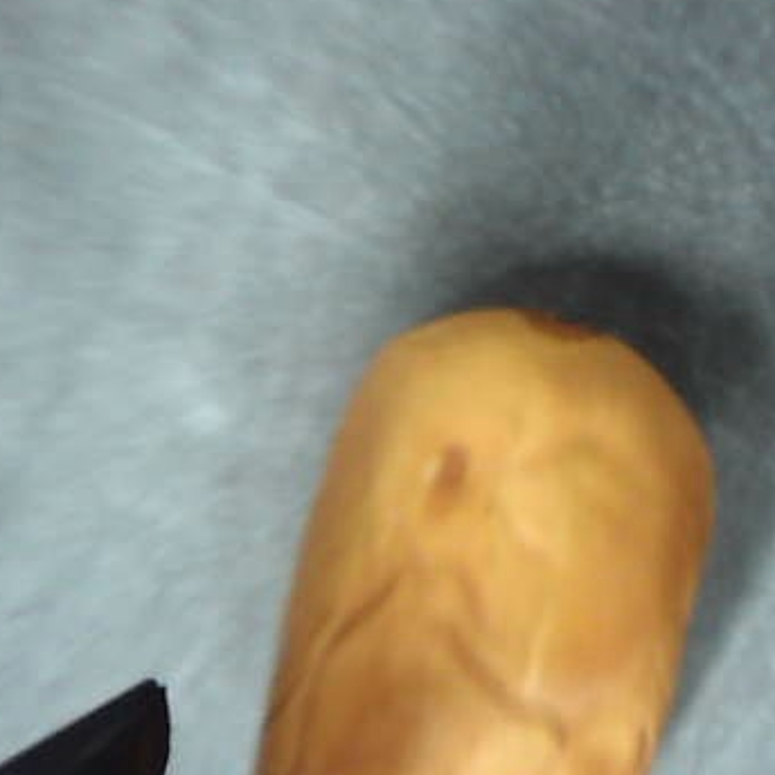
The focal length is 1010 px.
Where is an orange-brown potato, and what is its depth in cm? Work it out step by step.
Pixel: (487, 616)
Edge pixels: (284, 632), (662, 718)
Span in pixels = √((662 - 284)² + (718 - 632)²) = 388 px
Actual span ≈ 4.6 cm
Distance from the camera = focal length · actual span / span in pixels = 1010 · 4.6 / 388 = 12.0 cm
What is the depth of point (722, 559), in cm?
15.2
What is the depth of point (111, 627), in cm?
16.7
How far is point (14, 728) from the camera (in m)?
0.17
